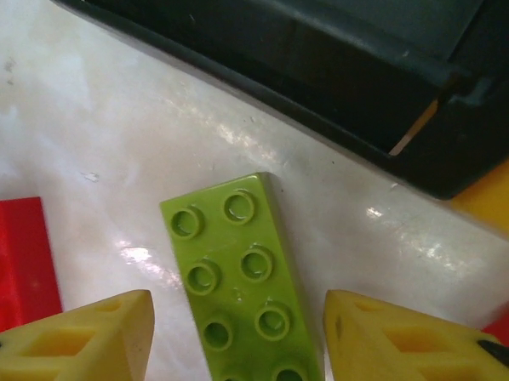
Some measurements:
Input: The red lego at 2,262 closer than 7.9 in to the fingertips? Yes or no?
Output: Yes
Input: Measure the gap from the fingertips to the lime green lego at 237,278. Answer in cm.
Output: My estimate: 0.8 cm.
